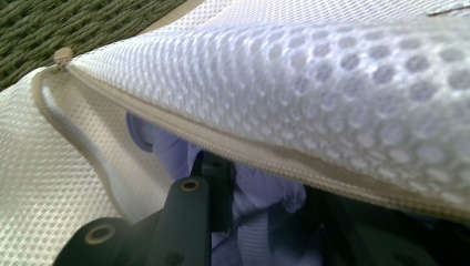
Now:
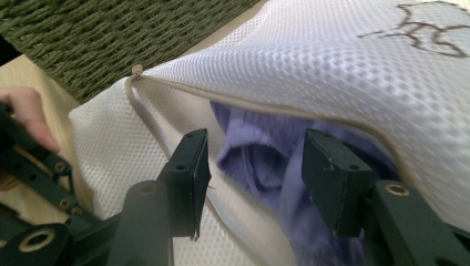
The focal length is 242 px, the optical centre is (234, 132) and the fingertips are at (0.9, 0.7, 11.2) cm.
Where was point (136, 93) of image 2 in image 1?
[51, 97]
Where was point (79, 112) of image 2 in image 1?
out of view
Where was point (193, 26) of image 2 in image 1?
out of view
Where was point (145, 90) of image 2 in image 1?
[77, 85]
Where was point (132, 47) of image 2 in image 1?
[59, 24]
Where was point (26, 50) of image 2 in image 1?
out of view
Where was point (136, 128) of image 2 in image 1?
[55, 149]
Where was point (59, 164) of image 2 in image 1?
out of view
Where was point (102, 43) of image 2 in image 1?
[6, 17]
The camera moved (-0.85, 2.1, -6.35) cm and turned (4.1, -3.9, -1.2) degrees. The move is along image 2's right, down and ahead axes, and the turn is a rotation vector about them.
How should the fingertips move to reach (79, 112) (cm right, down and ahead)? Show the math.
Same point in image 1: out of view, so can't triangulate
Depth by eye ≈ 24.2 cm
Right of the camera ≈ -15.7 cm
Down from the camera ≈ -2.0 cm
Offset = (right, down, depth) − fingertips = (-15.7, -2.0, 24.2) − (0.9, 0.7, 11.2) = (-16.6, -2.7, 13.0) cm
Is that point where the fingertips would close? no
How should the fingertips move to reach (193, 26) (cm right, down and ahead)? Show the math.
Same point in image 1: out of view, so can't triangulate
Depth by eye ≈ 28.8 cm
Right of the camera ≈ -4.9 cm
Down from the camera ≈ -12.8 cm
Offset = (right, down, depth) − fingertips = (-4.9, -12.8, 28.8) − (0.9, 0.7, 11.2) = (-5.8, -13.5, 17.6) cm
Is that point where the fingertips would close? no
